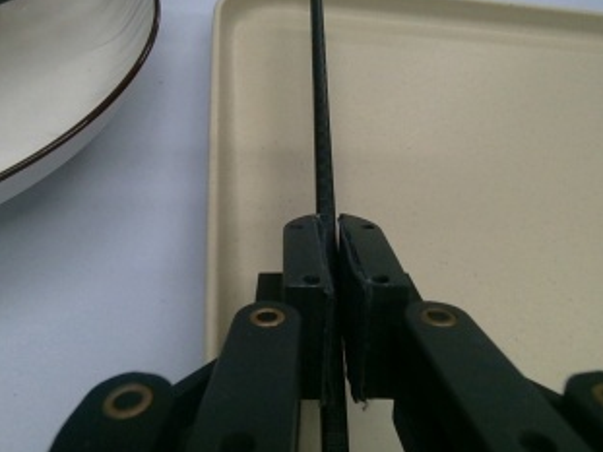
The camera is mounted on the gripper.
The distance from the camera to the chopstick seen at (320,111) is 12.6 cm.
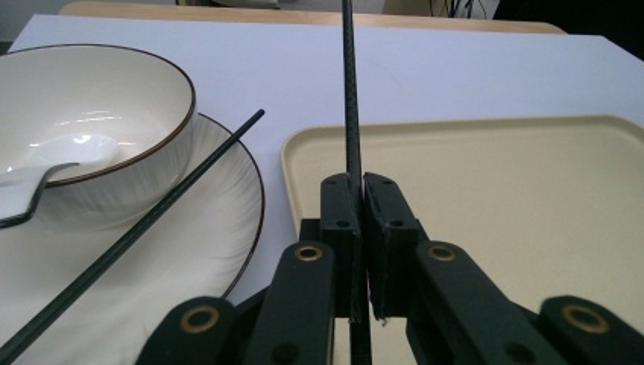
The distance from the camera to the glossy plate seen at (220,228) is 19.5 cm.
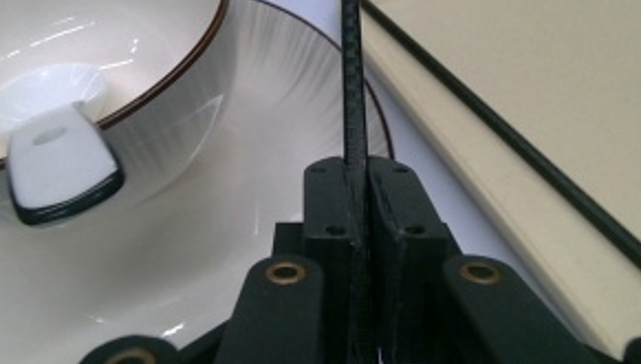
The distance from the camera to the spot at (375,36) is 21.7 cm.
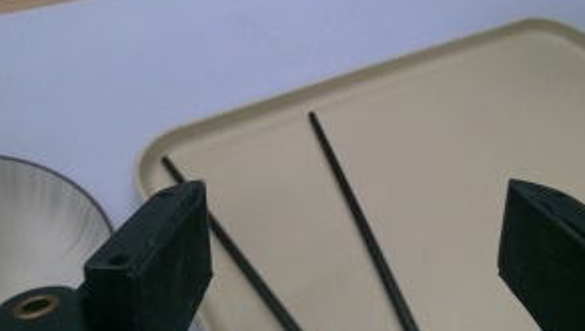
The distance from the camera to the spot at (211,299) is 19.3 cm.
